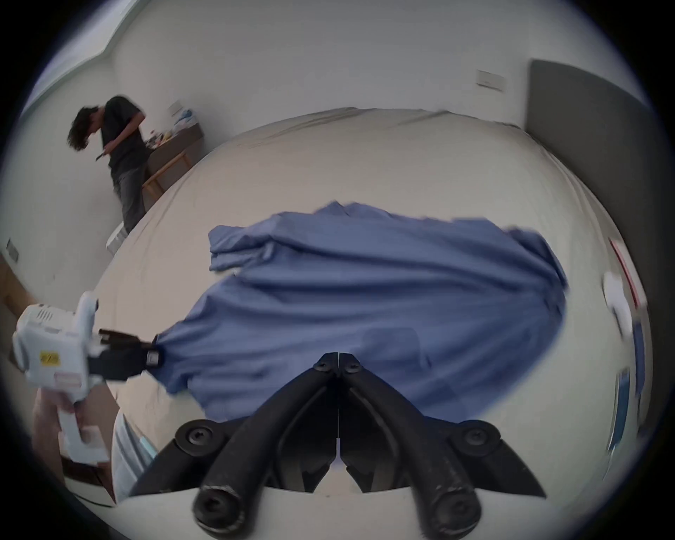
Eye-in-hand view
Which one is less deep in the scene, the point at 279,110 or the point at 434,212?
The point at 434,212

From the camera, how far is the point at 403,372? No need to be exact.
18 centimeters

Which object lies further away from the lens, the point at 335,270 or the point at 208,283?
The point at 208,283

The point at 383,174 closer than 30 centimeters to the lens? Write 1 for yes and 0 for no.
0

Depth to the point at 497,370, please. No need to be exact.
16 centimeters

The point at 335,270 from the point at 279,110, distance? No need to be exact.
135 centimeters

